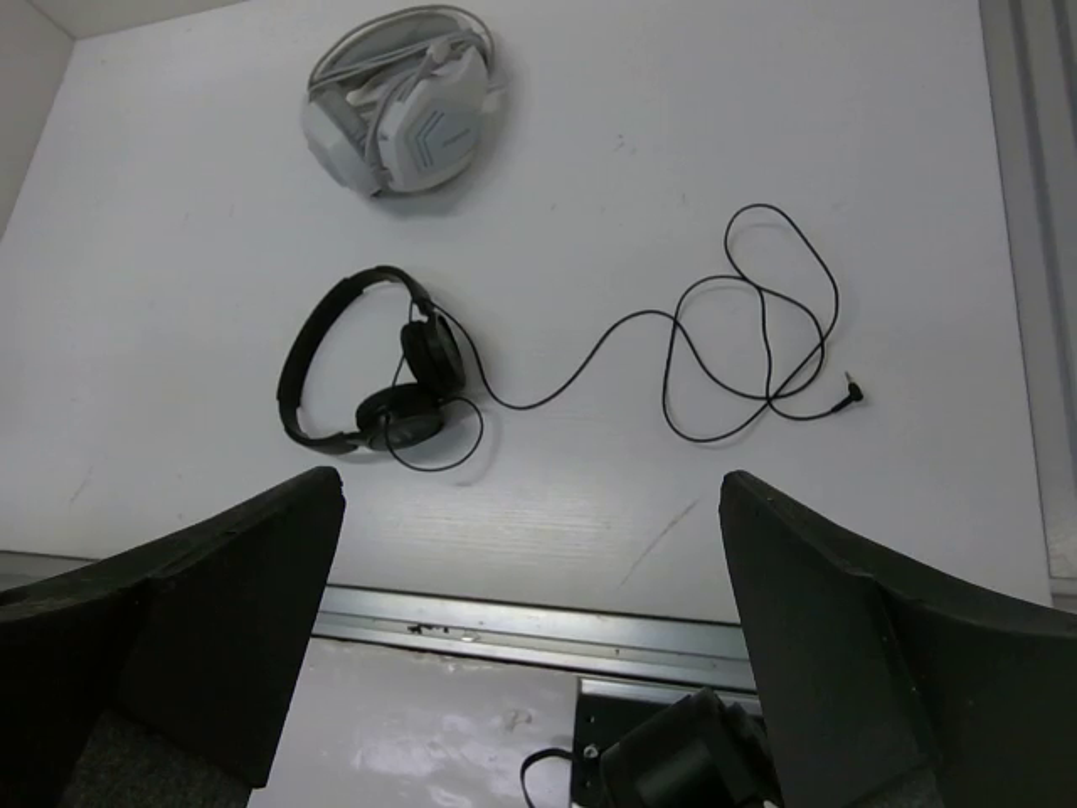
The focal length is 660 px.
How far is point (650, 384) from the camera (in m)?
0.519
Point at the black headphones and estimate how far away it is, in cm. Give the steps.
Location: (401, 416)
Opposite edges: (334, 453), (418, 284)
Size in the image = sqrt((418 - 334)^2 + (453 - 284)^2) = 189 px
Real size: about 15.8 cm
Distance from the camera = focal length * real size / size in the image = 660 * 15.8 / 189 = 55.2 cm
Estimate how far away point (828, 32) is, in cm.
56.6
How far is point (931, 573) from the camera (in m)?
0.086
